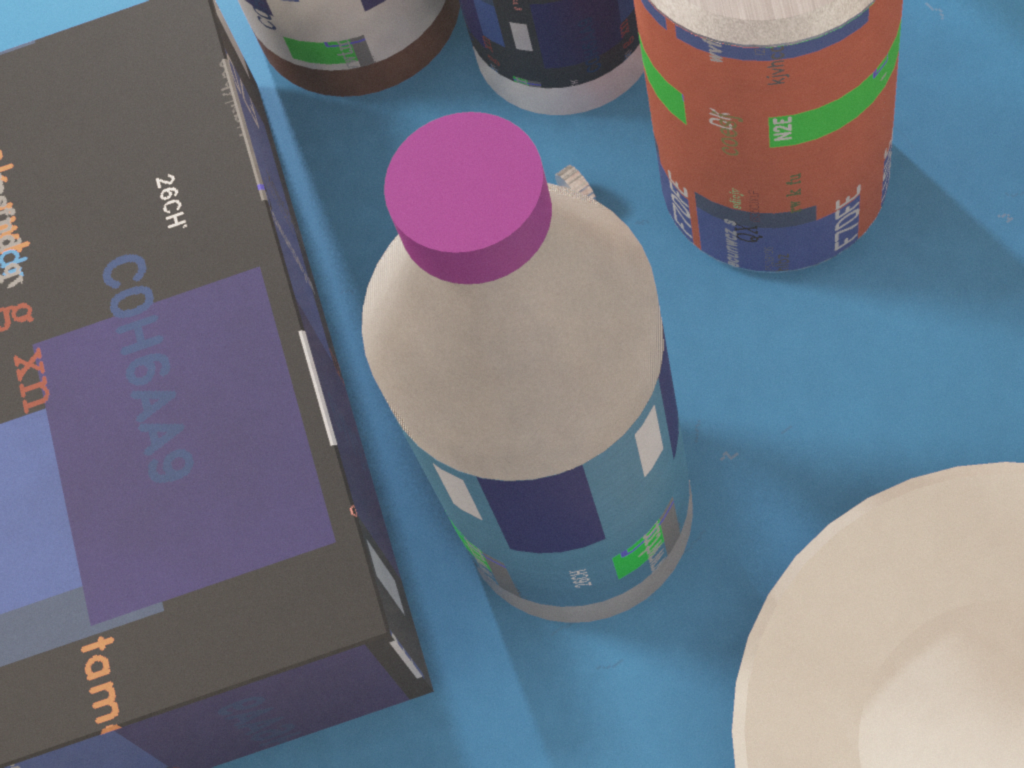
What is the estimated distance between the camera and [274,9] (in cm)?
53.2

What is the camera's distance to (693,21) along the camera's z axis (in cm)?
41.8

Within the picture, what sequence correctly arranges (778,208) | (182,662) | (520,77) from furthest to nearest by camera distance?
(520,77) > (778,208) > (182,662)

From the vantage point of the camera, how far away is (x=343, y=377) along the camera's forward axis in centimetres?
52.9

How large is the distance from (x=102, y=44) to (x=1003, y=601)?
0.293 meters

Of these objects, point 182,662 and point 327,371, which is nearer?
point 182,662

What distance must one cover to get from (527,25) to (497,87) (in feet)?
0.151

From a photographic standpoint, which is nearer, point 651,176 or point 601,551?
point 601,551

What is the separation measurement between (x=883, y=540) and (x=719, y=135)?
0.112 metres

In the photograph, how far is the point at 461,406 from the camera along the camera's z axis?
0.370 metres

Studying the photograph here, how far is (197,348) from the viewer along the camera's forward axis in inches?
18.74

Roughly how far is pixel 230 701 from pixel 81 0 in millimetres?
267

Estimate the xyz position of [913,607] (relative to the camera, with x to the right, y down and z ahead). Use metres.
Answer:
(0.104, 0.058, 0.470)

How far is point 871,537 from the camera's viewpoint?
0.467 metres

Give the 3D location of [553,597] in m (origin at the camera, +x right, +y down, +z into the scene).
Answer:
(0.011, 0.055, 0.469)

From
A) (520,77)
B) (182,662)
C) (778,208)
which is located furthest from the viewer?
(520,77)

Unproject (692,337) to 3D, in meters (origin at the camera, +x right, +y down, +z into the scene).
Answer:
(0.052, -0.013, 0.518)

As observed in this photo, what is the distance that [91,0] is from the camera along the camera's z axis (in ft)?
1.968

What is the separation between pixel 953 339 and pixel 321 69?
20.6 centimetres

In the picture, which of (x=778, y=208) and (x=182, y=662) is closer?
(x=182, y=662)

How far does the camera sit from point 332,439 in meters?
0.460

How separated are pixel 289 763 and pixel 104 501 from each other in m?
0.087

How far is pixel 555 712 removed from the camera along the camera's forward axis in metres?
0.480
